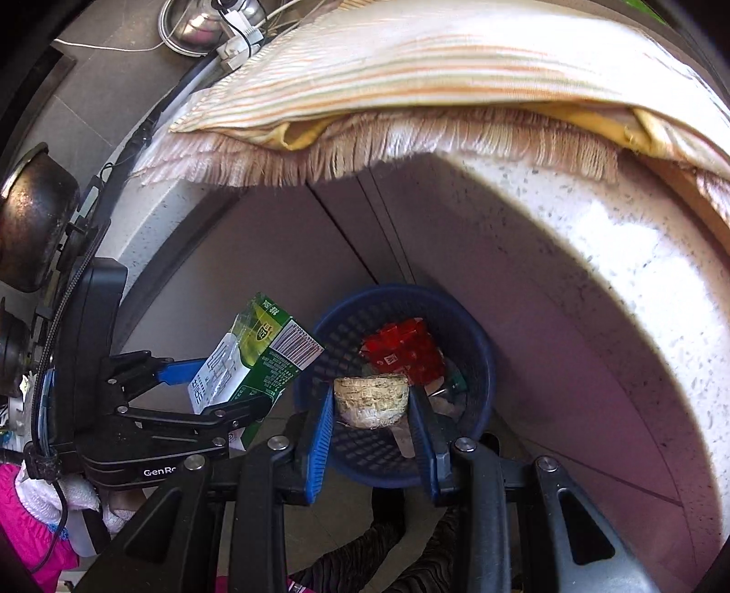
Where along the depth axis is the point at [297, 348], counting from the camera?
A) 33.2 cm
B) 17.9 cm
B)
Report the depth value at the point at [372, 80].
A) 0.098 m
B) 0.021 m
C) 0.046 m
A)
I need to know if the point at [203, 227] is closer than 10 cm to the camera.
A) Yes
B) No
B)
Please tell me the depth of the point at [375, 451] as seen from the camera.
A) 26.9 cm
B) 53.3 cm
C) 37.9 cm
C)
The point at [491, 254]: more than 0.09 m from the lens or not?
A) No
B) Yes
B)
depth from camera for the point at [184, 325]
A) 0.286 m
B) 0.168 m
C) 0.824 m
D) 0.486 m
A)
